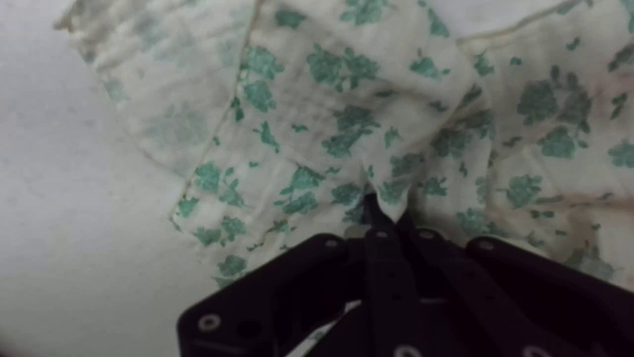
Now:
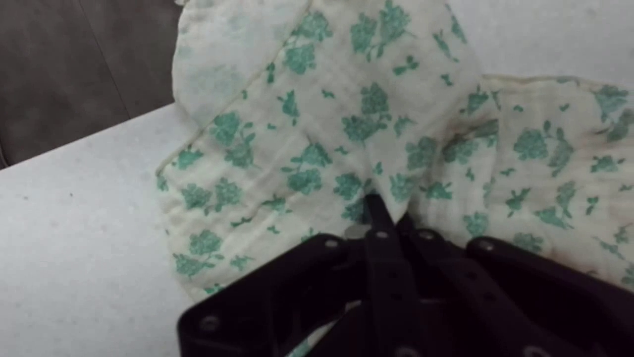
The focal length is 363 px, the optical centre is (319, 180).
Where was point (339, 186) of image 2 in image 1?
moved
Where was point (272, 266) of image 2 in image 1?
on the gripper
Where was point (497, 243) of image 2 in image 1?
on the gripper
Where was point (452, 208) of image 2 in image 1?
moved
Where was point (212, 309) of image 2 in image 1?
on the gripper
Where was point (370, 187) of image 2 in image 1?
moved
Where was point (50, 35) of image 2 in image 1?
out of view
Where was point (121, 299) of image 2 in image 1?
out of view
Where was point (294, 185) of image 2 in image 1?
moved
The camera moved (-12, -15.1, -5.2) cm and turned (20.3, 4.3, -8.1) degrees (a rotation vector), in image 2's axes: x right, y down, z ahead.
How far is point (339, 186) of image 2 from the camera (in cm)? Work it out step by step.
Match in image 1: it moved, so can't triangulate
Depth by eye: about 15.8 cm
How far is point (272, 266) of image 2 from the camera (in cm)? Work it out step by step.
Match in image 1: it moves with the camera, so can't triangulate
Depth by eye: about 10.8 cm
